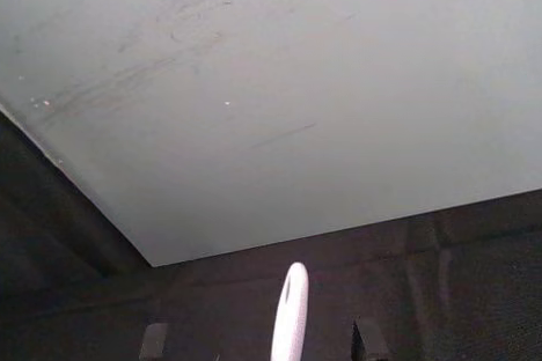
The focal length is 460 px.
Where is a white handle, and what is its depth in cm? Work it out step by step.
Position in the image: (288, 338)
Edge pixels: (273, 344), (301, 348)
Apparent span = sqrt((301 - 273)^2 + (348 - 344)^2) = 28 px
Physical span: about 1.0 cm
Distance from the camera = focal length * physical span / apparent span = 460 * 1.0 / 28 = 16.4 cm
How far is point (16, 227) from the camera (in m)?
0.919
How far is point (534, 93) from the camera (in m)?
0.599
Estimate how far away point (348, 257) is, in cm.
39.1
